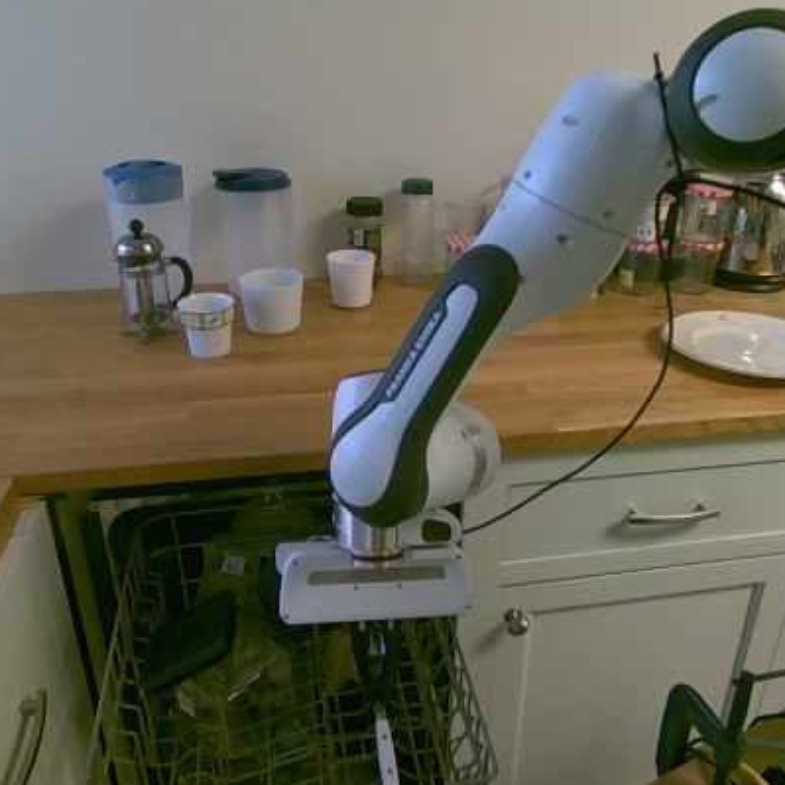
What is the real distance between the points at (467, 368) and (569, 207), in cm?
14.9
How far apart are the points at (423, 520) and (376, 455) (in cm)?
16.8
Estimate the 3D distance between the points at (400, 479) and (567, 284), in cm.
20.9
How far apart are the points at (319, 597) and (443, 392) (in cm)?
29.2
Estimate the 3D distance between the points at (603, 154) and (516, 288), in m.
0.120
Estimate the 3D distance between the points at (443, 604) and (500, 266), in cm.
37.8
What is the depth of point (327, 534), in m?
0.815
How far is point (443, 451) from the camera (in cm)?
68.6
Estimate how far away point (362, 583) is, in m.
0.807
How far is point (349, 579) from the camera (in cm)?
80.8
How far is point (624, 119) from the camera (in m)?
0.597
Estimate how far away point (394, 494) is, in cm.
65.3
